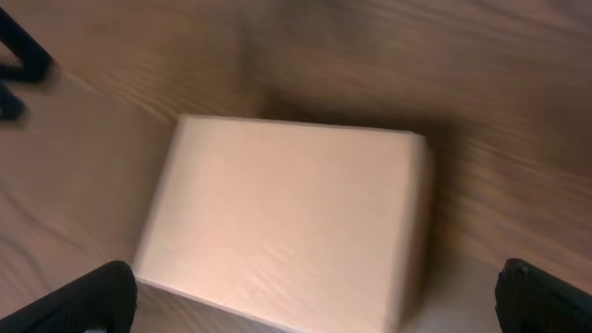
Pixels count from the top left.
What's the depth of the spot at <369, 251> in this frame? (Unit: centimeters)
It's roughly 22.4 centimeters from the lens.
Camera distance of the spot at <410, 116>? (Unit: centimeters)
It's roughly 34.2 centimeters from the lens.
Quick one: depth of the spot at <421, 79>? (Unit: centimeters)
The camera is 34.8 centimeters from the spot at <421, 79>.
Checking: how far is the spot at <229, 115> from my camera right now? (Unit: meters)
The camera is 0.429 meters from the spot at <229, 115>.
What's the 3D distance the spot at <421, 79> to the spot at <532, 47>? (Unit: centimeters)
About 9.8 centimeters.
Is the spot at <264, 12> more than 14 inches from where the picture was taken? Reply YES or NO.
YES
